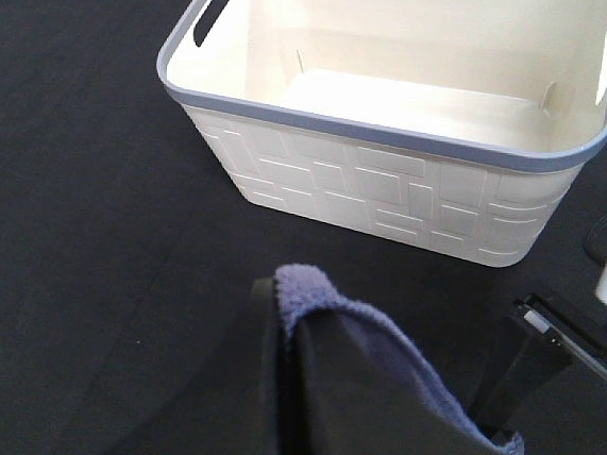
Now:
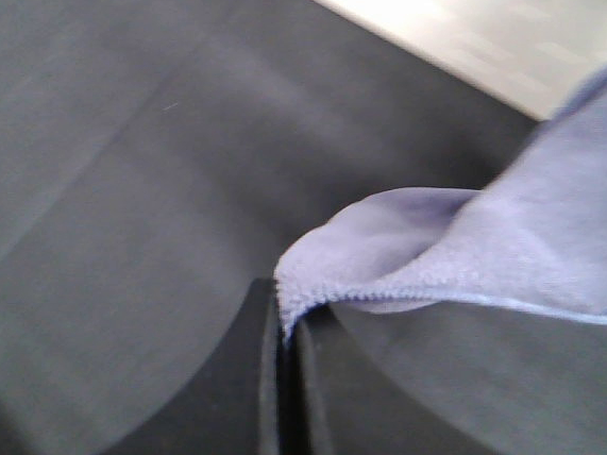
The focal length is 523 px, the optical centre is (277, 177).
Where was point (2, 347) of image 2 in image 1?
out of view
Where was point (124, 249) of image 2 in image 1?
out of view
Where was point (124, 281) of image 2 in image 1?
out of view
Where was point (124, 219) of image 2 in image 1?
out of view
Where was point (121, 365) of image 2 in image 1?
out of view
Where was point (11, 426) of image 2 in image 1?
out of view
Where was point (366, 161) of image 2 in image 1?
hidden
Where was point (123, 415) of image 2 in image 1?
out of view
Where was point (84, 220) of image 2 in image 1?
out of view
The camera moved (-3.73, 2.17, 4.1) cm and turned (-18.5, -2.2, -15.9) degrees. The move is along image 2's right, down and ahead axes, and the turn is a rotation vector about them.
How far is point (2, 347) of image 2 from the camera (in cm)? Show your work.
Same point in image 1: out of view, so can't triangulate
Estimated depth ≈ 48.0 cm
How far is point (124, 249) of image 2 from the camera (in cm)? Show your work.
Same point in image 1: out of view, so can't triangulate
Estimated depth ≈ 49.1 cm
